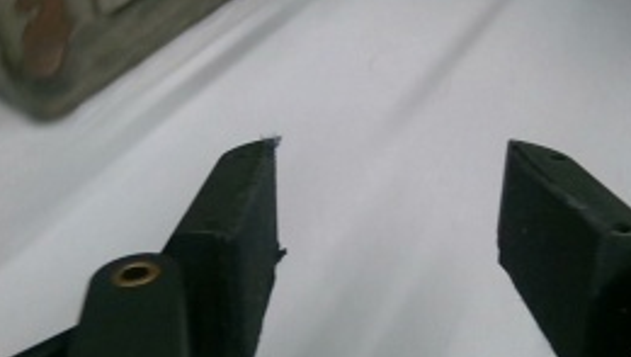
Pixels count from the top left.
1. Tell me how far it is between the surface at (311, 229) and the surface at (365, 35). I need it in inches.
About 5 in apart.
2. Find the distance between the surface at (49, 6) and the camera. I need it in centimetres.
It's 18 cm away.
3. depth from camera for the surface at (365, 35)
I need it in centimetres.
I'd say 27 cm.
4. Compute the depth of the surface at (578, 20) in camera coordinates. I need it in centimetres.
Roughly 29 cm.
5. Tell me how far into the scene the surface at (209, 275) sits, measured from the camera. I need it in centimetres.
That's 7 cm.
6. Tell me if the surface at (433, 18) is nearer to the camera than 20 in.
yes
